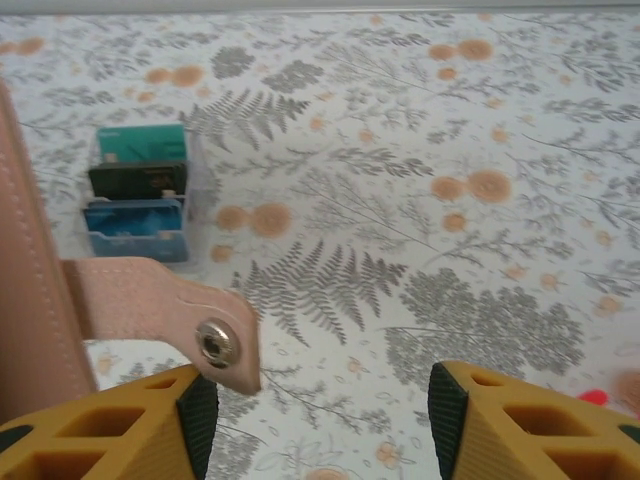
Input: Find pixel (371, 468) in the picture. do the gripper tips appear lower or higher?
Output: Higher.
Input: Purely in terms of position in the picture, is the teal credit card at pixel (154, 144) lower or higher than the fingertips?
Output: Higher.
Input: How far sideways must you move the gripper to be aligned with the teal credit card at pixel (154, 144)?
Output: Left: 15.6 cm.
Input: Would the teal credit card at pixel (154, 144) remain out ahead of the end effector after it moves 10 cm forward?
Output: Yes.
